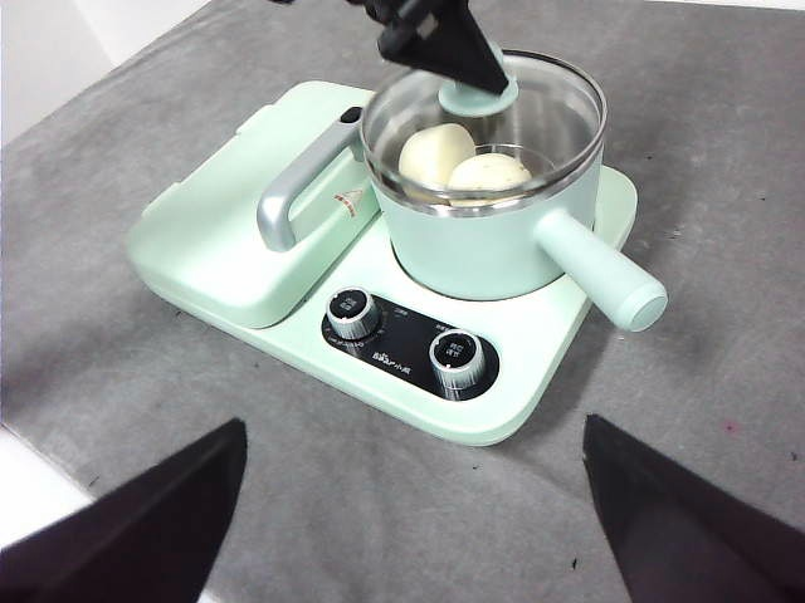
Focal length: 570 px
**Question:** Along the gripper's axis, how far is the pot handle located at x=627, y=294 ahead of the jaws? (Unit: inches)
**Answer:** 6.7 inches.

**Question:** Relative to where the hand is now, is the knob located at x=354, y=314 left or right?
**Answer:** Left.

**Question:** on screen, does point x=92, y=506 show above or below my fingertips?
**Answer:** Below.

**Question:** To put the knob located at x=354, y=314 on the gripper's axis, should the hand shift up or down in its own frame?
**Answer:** Down.

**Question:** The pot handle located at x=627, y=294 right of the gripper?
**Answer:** Yes.

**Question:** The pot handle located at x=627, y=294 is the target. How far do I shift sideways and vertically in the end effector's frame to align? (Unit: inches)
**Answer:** Right 4.3 inches, down 1.3 inches.

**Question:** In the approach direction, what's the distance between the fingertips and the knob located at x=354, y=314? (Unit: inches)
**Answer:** 9.8 inches.

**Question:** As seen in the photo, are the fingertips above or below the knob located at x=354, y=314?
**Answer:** Below.

